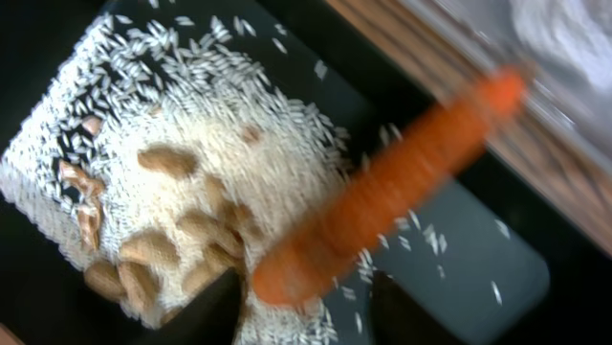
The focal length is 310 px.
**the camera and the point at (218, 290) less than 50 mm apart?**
No.

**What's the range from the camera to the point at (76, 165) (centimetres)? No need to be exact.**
Approx. 16 cm.

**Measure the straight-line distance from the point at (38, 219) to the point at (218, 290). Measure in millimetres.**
Approx. 158 mm.

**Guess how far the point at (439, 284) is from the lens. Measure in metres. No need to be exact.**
Approx. 0.15 m.

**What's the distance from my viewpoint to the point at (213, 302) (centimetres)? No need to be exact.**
Approx. 7 cm.

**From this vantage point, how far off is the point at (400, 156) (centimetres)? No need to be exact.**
Approx. 10 cm.

